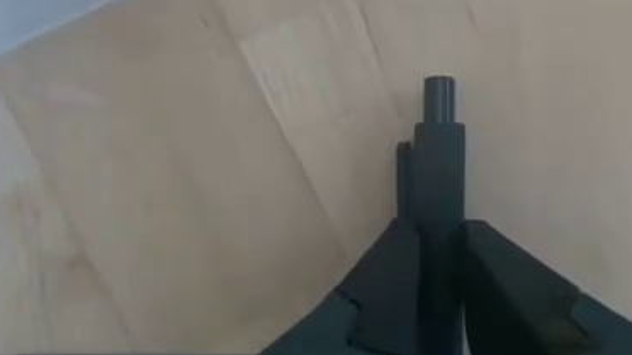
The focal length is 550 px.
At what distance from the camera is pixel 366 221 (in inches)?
4.30

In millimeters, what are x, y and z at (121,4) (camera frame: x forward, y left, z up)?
(114, 38, 34)

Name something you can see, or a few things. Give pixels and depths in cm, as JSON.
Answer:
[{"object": "black pen", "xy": [435, 206], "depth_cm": 9.9}]

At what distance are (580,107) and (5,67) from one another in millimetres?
115

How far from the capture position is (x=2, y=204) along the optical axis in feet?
0.377

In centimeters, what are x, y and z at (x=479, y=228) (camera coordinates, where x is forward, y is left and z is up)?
(10.0, -3.1, -1.0)

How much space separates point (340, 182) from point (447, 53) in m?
0.034

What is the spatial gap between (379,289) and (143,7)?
0.075 meters

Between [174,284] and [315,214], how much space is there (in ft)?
0.100

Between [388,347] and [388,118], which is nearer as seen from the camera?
[388,347]

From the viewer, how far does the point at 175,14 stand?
113 millimetres

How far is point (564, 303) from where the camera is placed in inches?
2.75

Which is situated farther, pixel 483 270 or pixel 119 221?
pixel 119 221

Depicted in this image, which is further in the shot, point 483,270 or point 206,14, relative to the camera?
point 206,14

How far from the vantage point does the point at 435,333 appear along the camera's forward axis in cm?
9.7

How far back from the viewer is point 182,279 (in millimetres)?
112

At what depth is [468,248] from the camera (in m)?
0.093

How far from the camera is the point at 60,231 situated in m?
0.114
